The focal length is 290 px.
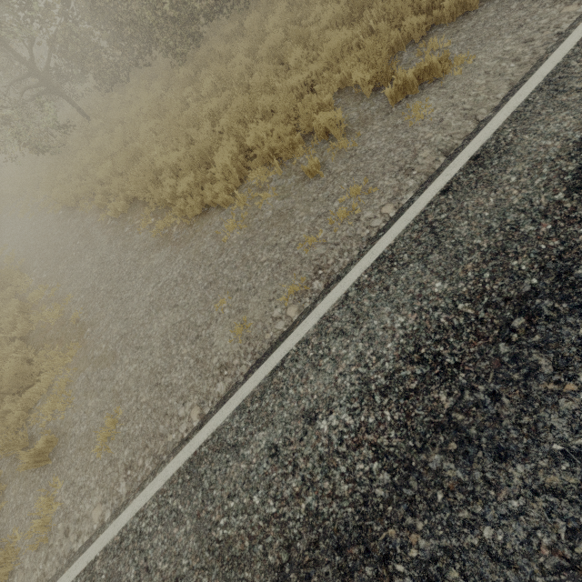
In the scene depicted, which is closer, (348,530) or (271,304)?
(348,530)

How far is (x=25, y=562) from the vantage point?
4344mm

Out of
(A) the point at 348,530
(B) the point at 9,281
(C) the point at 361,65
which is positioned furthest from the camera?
(B) the point at 9,281

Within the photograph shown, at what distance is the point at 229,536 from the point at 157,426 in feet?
6.47

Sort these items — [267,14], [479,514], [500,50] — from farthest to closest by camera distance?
[267,14] > [500,50] > [479,514]

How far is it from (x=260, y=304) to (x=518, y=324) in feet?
10.3

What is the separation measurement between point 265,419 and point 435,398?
6.09ft

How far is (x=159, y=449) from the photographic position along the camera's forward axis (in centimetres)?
410

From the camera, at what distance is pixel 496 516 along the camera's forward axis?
7.04ft

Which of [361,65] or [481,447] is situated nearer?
[481,447]

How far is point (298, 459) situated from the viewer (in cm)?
301

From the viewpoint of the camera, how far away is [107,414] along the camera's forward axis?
15.9 feet

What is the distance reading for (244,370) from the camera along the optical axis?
402 cm

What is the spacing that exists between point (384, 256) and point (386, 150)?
2.13 metres

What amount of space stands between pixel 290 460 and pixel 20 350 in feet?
26.1

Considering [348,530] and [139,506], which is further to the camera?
[139,506]

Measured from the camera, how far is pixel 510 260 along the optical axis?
291 centimetres

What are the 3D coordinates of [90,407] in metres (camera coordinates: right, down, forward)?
(-3.60, 2.10, 5.23)

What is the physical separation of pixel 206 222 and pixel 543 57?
19.8 feet

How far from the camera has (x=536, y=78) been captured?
379 centimetres

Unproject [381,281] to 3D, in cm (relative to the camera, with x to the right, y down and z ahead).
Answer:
(109, -12, 351)

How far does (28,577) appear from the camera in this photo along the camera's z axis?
13.7 ft

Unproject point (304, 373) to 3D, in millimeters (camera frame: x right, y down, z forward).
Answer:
(156, 972, 3438)
